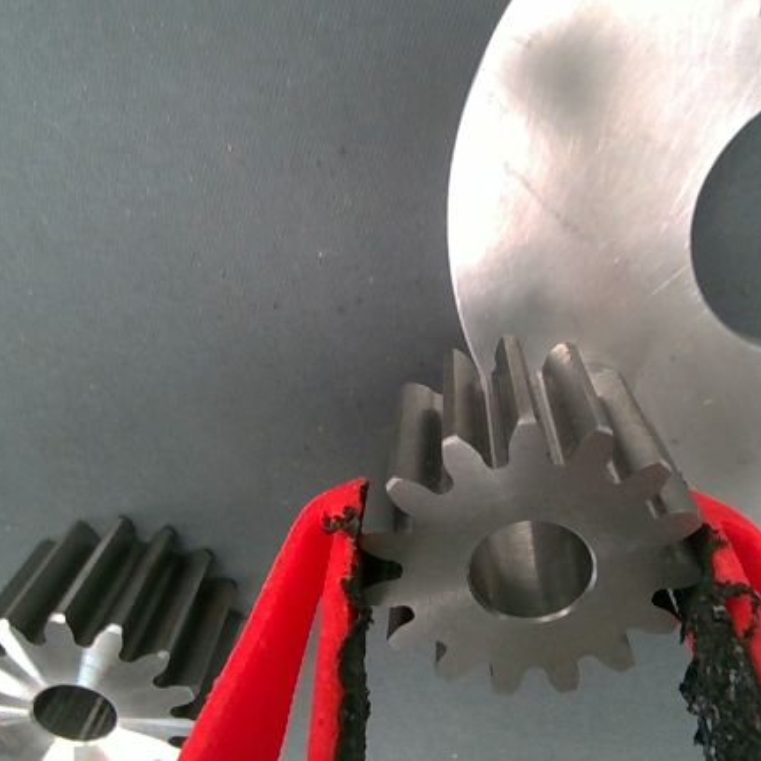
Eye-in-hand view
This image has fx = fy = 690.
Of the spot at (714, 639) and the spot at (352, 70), the spot at (352, 70) is lower.
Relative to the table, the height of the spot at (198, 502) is 0.0 centimeters.
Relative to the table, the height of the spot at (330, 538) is 6.1 centimeters.
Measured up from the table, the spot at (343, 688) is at 7.9 centimeters.
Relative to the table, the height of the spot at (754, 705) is 8.1 centimeters.
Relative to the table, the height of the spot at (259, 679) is 8.0 centimeters.
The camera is 12.9 centimeters above the table.
